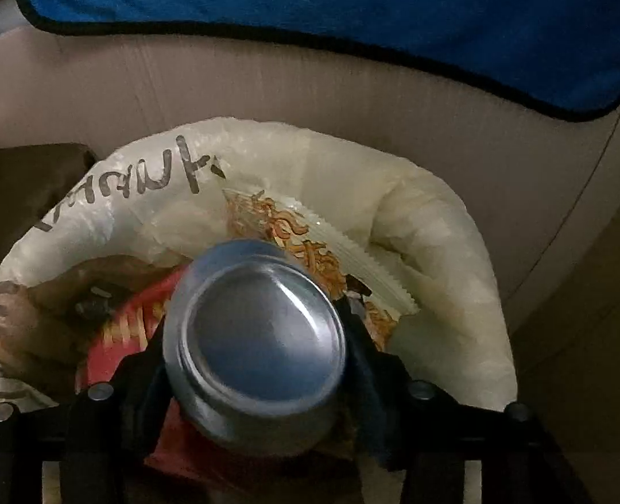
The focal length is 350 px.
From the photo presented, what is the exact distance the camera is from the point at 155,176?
160 mm

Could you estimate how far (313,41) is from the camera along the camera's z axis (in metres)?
0.150

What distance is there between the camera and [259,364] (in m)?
0.092

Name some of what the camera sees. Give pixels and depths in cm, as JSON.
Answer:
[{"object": "pale plastic bag", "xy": [435, 210], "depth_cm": 14.2}, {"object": "red can", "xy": [263, 324], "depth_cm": 9.7}, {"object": "noodle packet", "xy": [320, 256], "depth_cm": 16.3}]

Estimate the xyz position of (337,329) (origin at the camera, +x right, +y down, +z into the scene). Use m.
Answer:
(0.008, 0.023, 0.103)

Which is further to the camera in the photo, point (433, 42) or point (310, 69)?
point (310, 69)

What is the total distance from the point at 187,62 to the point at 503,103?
180 mm

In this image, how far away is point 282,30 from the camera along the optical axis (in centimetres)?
14.7

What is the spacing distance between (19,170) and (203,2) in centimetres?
20.7

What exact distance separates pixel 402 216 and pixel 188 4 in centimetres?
14.3

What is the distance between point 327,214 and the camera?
0.164m

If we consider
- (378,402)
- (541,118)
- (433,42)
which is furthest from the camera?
(541,118)

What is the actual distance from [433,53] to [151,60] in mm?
156

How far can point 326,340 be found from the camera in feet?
0.330

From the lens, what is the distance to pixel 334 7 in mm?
134

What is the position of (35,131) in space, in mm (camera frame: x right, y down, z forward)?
(-231, -101, 221)

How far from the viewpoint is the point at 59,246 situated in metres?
0.139

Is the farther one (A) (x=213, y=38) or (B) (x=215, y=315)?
(A) (x=213, y=38)
